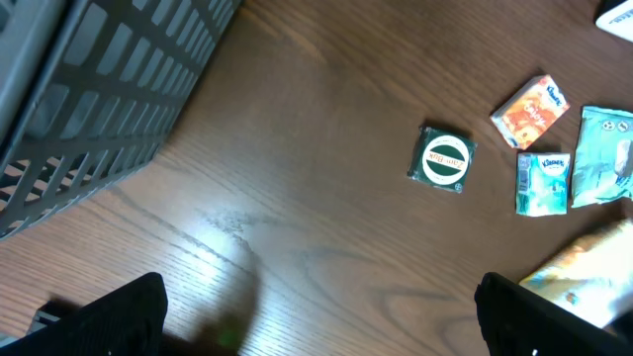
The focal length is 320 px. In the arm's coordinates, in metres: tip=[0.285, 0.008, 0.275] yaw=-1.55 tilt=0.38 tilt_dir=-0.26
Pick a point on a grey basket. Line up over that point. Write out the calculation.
Grey basket: pixel (126, 58)
Where the gripper would land: (290, 185)
Error right in the image ≈ -0.092 m
Error up in the image ≈ 0.090 m
Image right, in the arm's axes = (cos(yaw), sin(yaw)) = (cos(-1.55), sin(-1.55)) = (0.021, -1.000)
Image up, in the arm's axes = (-sin(yaw), cos(yaw)) = (1.000, 0.021)
Move = error right × image right + error up × image up = -0.092 × (0.021, -1.000) + 0.090 × (1.000, 0.021) = (0.088, 0.094) m
New position = tip + move = (0.285, 0.008) + (0.088, 0.094) = (0.373, 0.102) m
Length of the move = √(0.088² + 0.094²) = 0.129 m
Lined up to begin with (within 0.02 m)? 0.129 ≥ 0.02, so no
